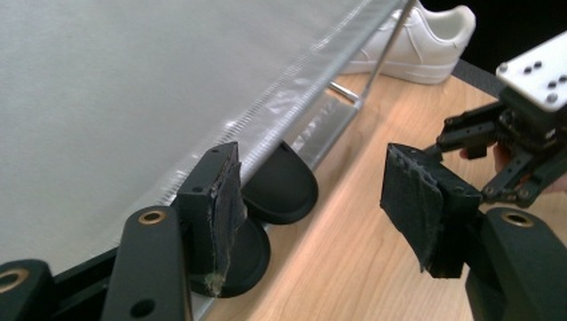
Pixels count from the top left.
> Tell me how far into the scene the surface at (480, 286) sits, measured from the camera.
6.6 cm
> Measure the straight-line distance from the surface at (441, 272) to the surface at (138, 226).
7.7 cm
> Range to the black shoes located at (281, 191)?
31.8 cm
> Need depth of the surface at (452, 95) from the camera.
47.1 cm
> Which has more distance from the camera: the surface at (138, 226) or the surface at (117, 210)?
the surface at (117, 210)
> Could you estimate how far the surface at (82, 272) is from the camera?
6.3 cm
